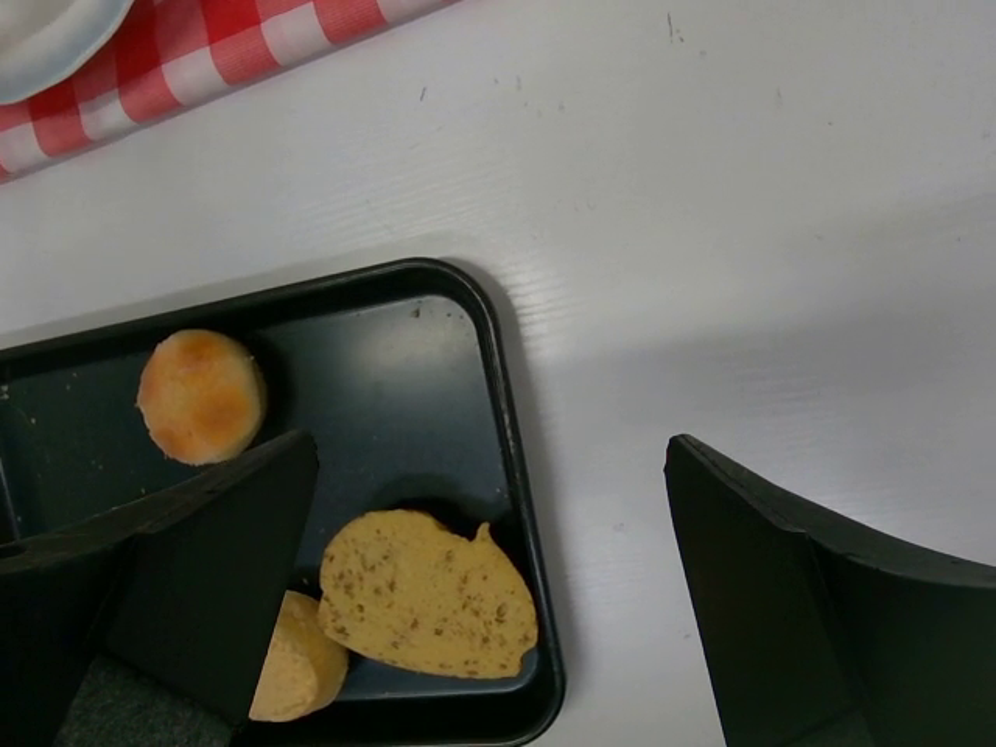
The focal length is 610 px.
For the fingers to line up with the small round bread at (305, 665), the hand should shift 94 mm to the left.
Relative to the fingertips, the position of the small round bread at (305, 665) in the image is lower.
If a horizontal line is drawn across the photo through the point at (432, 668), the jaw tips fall above it.
